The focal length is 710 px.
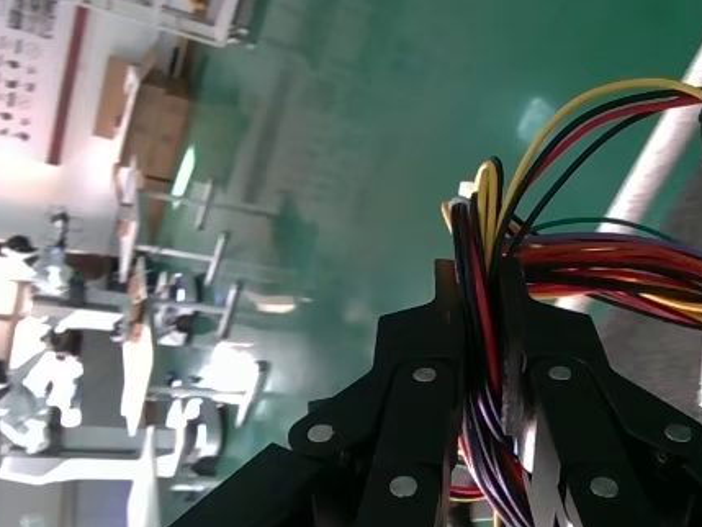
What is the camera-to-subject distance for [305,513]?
0.10m

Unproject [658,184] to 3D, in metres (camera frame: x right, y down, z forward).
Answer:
(0.265, -0.068, 0.586)

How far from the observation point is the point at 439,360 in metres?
0.13

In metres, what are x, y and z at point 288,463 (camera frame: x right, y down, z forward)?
(-0.009, 0.029, 0.104)

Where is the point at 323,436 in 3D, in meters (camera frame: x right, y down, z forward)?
(-0.004, 0.026, 0.110)

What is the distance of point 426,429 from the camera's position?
108 millimetres

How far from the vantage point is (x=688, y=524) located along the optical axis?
0.328ft

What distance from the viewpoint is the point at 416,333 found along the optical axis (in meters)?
0.14

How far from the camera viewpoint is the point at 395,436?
0.11m

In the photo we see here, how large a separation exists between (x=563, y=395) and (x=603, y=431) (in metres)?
0.01

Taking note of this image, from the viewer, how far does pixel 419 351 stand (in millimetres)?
132

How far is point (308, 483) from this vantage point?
0.10 metres

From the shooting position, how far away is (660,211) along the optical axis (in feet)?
2.02
